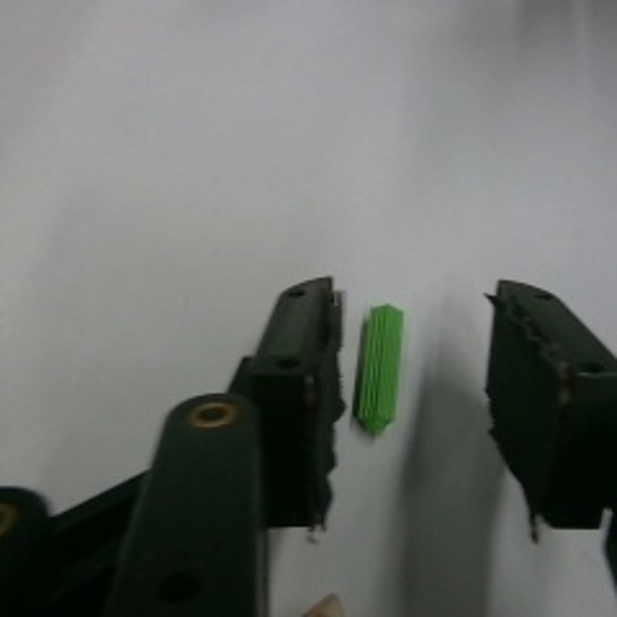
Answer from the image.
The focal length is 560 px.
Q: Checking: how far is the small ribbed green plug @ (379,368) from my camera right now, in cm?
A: Roughly 11.1 centimeters
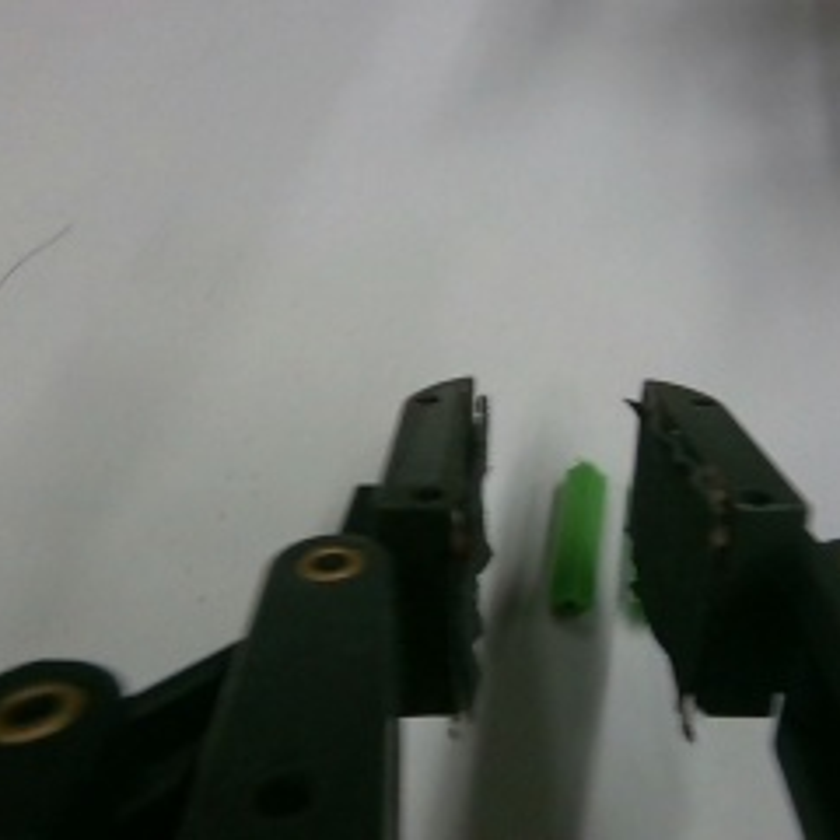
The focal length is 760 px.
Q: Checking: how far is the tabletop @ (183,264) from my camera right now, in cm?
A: Roughly 14.9 centimeters
